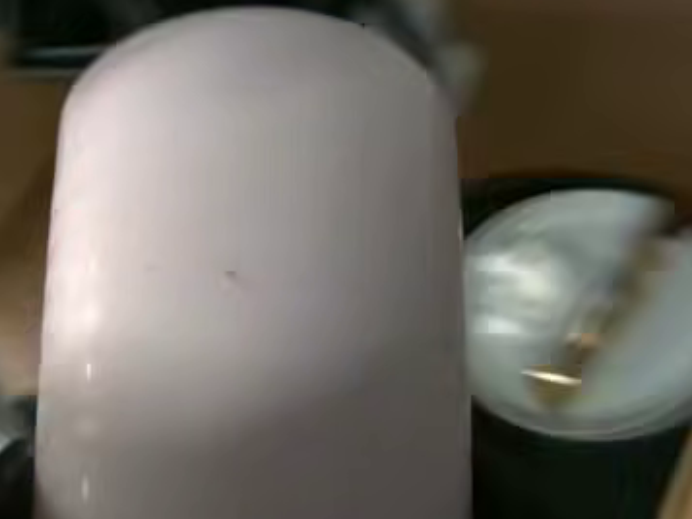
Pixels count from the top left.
How far does pixel x=12, y=457 lie from the point of view of this shot? Round it.
Answer:
8 centimeters
What distance separates pixel x=489, y=241 from pixel x=630, y=508? Round it.
Answer:
21 centimeters
What distance is pixel x=489, y=241 from the camera at? Round it.
Answer:
53 centimeters
What's the z-distance of pixel x=268, y=403 from the camera? Round it.
Answer:
7 centimeters
Does the gap between the lens and pixel x=630, y=508 exceed 50 centimeters?
Answer:
No
Compute the depth of pixel x=41, y=487 in camera coordinates. Round it.
Answer:
8 centimeters
Which is nearest the camera out of pixel x=646, y=461 and pixel x=537, y=243?
Answer:
Pixel x=646, y=461
